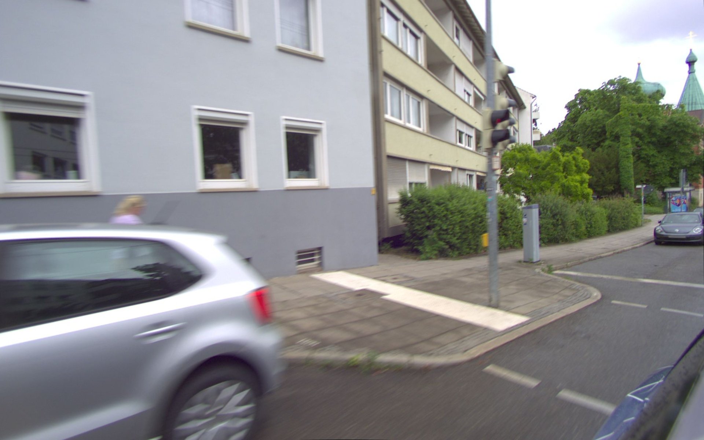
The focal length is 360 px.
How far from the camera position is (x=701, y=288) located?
7390 millimetres

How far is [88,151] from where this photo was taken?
18.7 ft

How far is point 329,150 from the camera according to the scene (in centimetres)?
854

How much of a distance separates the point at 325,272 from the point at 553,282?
15.9 feet

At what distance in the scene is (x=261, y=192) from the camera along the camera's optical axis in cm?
739

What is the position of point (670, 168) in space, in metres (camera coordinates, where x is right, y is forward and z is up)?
(38.22, 43.04, 5.33)

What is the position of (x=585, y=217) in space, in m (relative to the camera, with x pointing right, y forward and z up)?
(12.12, 18.48, -0.07)

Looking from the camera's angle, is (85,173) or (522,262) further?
(522,262)

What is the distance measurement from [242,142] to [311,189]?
5.83ft

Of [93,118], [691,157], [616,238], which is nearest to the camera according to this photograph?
[93,118]

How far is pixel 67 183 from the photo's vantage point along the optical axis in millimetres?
5559

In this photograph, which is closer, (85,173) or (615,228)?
(85,173)

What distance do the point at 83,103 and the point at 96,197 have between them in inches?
54.5

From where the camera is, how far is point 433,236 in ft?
36.0

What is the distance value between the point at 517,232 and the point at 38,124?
15.2 m

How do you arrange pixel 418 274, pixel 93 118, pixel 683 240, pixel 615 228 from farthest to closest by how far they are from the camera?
pixel 615 228
pixel 683 240
pixel 418 274
pixel 93 118

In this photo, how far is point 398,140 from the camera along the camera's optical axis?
13.4m

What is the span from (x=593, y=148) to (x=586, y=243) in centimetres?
3530

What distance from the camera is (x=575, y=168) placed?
24194 mm

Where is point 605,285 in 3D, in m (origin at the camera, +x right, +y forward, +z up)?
(5.54, 7.82, -1.45)

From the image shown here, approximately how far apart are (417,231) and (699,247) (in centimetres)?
1298

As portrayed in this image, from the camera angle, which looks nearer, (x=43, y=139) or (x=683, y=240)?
(x=43, y=139)

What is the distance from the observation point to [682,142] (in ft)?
139
